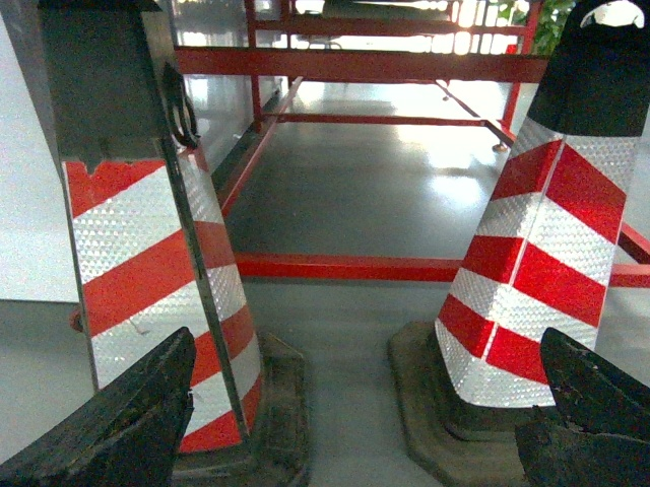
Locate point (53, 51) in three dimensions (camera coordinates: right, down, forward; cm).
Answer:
(-23.0, -16.8, 34.1)

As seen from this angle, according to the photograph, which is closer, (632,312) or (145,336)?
(145,336)

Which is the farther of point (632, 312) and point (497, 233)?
point (632, 312)

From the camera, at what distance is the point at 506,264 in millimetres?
543

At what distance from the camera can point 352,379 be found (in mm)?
787

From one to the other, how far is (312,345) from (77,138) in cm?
60.0

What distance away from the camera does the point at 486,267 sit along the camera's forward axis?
23.32 inches

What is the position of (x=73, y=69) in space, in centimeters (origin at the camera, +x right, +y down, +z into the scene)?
(-21.9, -15.6, 34.8)

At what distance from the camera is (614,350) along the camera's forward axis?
0.869 meters

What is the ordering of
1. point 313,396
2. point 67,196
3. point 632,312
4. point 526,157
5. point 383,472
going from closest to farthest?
point 67,196, point 526,157, point 383,472, point 313,396, point 632,312

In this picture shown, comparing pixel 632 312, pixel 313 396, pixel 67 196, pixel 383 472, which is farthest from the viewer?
pixel 632 312

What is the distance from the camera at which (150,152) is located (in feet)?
1.258

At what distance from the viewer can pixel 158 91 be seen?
1.209 feet

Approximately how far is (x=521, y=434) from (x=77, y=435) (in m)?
0.091

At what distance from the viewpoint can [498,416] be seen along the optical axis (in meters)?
0.638

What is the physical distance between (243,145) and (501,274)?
144.6 centimetres

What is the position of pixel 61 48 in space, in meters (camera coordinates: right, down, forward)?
(-0.224, -0.171, 0.340)

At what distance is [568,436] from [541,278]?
1.666ft

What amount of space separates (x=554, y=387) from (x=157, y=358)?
0.297ft

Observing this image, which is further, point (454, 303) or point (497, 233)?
point (454, 303)

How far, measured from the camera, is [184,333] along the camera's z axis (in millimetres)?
95

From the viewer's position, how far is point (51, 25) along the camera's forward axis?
1.094ft

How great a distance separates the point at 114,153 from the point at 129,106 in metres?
0.047
